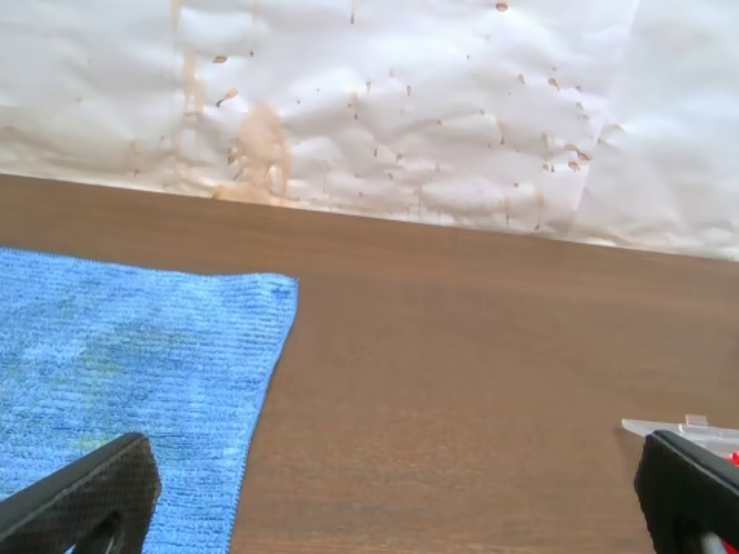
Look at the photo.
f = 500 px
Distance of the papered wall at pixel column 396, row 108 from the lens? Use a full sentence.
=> The distance from the camera to the papered wall at pixel column 396, row 108 comes out to 0.564m.
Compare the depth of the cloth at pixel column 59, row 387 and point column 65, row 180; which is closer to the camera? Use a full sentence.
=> Of the cloth at pixel column 59, row 387 and point column 65, row 180, the lower depth value goes to the cloth at pixel column 59, row 387.
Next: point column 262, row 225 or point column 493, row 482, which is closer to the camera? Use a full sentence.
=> In the depth comparison of point column 262, row 225 and point column 493, row 482, the closer one is point column 493, row 482.
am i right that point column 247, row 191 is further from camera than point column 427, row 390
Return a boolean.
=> True
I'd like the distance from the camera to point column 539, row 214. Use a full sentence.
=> Point column 539, row 214 appears at a camera distance of 0.619m.
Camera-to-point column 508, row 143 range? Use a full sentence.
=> From the lens, point column 508, row 143 is about 0.580m away.
